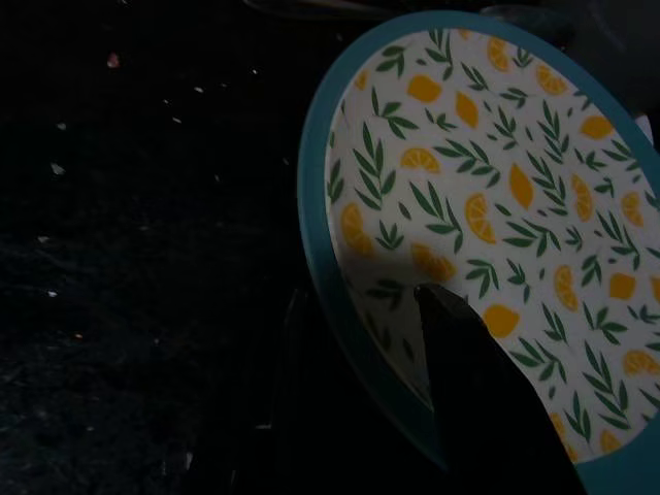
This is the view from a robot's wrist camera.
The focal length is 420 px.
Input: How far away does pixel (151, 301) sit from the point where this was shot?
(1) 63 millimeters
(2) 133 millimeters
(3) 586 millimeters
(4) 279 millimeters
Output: 2
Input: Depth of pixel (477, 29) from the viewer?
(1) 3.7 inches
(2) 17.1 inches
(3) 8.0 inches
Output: 3
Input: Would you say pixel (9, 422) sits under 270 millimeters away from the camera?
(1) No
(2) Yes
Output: 2
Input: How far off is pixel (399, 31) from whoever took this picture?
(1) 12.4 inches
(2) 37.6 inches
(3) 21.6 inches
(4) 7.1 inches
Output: 4
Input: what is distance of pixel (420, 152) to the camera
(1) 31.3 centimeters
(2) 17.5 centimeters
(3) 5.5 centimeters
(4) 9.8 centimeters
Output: 2
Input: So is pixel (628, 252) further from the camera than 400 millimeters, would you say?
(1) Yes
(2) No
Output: 2
